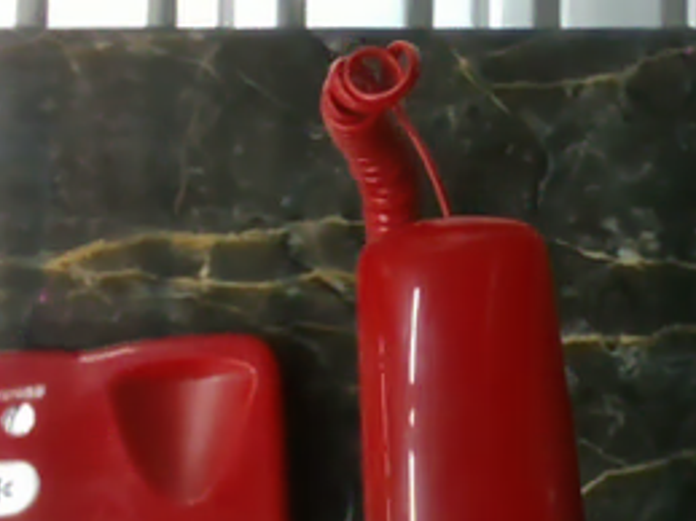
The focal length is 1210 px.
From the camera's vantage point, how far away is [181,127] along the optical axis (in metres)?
0.380

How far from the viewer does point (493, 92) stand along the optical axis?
369 millimetres

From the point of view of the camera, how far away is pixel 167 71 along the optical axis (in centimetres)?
38.2

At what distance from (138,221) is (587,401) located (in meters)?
0.147

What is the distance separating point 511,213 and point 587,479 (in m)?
0.084

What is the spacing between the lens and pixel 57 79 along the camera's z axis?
1.264ft

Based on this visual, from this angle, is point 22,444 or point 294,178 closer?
point 22,444

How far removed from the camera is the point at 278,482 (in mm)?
347

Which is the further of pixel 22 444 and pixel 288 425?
pixel 288 425

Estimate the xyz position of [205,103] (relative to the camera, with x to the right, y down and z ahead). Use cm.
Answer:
(-4.3, -4.8, 38.0)

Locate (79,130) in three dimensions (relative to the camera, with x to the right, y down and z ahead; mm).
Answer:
(-81, -40, 384)

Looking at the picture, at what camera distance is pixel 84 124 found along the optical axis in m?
0.384

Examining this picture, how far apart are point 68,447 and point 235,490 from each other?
0.154ft

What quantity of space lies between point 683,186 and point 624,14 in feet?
0.185

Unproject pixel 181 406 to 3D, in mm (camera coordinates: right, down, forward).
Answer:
(-46, 41, 352)

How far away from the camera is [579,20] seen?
36.8 cm

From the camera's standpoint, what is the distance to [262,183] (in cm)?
37.7

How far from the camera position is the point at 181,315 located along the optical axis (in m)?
0.378

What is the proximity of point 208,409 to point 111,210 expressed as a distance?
0.072m

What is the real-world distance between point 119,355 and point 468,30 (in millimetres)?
141

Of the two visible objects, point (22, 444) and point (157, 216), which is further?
point (157, 216)
